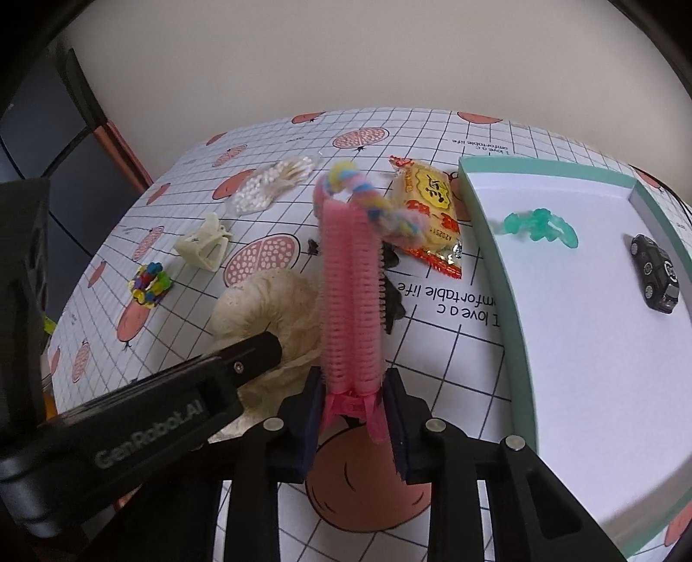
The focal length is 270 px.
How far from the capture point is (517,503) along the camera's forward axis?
0.042 m

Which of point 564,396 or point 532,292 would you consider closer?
point 564,396

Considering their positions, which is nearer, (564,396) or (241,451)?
(241,451)

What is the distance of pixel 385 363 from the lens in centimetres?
14.4

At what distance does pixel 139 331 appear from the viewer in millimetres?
212

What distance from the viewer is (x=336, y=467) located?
0.120m

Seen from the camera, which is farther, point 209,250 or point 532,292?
point 209,250

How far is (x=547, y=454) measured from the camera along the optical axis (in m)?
0.092

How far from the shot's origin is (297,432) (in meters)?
0.074

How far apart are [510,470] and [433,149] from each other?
0.956 ft

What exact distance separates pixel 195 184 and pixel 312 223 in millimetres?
303

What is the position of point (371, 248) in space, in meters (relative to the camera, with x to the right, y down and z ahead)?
(0.008, -0.022, 0.102)

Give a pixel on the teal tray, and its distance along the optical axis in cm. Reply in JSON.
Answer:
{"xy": [501, 276], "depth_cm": 12.5}

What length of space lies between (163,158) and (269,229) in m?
1.138

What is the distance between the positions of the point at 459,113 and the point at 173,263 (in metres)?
0.423

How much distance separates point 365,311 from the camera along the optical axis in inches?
4.03

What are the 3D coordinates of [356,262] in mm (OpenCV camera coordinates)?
(2, -16, 101)

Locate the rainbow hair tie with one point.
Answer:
(380, 207)

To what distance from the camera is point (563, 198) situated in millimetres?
167
